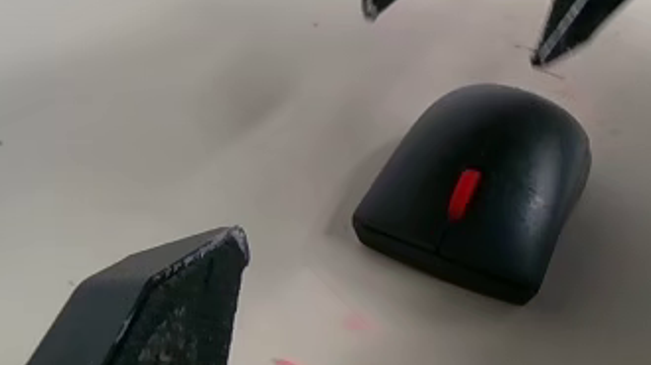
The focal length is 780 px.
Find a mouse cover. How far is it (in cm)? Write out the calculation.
Location: (507, 131)
Opposite edges: (397, 146), (564, 221)
Apparent size = sqrt((564 - 397)**2 + (221 - 146)**2) = 183 px
Actual size ~ 5.9 cm
Depth = focal length * actual size / apparent size = 780 * 5.9 / 183 = 25.1 cm
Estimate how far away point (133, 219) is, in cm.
22.0
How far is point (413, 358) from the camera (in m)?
0.195
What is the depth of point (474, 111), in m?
0.261
